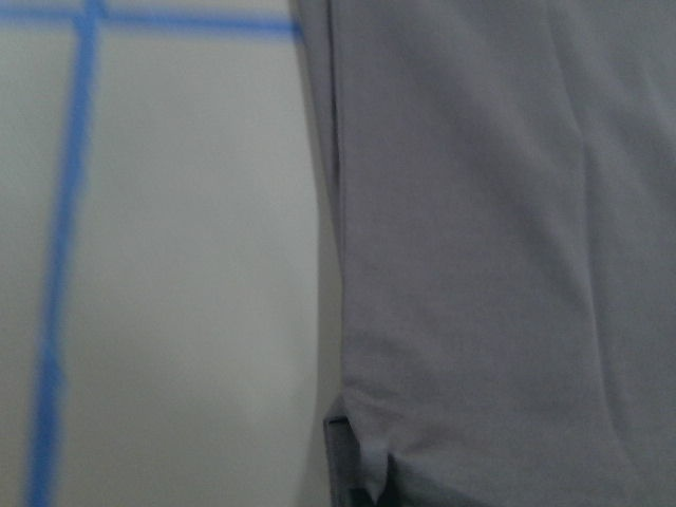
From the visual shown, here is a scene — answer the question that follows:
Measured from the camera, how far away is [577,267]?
21.6cm

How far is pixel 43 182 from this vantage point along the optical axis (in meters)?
0.203

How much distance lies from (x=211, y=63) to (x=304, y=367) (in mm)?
143

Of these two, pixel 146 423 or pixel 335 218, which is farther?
pixel 335 218

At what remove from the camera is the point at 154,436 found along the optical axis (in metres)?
0.183

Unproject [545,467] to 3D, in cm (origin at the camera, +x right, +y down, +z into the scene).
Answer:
(8.3, 8.5, 19.6)

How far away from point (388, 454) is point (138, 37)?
0.210 metres

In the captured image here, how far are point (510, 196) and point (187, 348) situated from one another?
15.2 cm

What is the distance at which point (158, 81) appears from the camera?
0.220 meters

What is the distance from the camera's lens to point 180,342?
0.192 m

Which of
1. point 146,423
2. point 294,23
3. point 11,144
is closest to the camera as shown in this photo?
point 146,423

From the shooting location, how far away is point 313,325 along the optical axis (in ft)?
0.652

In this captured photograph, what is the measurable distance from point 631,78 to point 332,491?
235 millimetres

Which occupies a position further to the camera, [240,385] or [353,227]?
[353,227]

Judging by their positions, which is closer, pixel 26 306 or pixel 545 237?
pixel 26 306

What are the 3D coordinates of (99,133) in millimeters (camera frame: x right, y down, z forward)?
(-103, -53, 211)

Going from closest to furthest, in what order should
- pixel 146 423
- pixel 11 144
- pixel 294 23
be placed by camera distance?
1. pixel 146 423
2. pixel 11 144
3. pixel 294 23

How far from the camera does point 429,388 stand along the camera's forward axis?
0.647 feet

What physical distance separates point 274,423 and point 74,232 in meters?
0.111

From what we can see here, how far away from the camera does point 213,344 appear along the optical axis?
0.633 feet

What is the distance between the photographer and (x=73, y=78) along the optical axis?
8.51 inches

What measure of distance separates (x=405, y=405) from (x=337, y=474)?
3.7cm

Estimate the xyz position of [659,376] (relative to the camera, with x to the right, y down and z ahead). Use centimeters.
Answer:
(13.8, 5.2, 21.1)
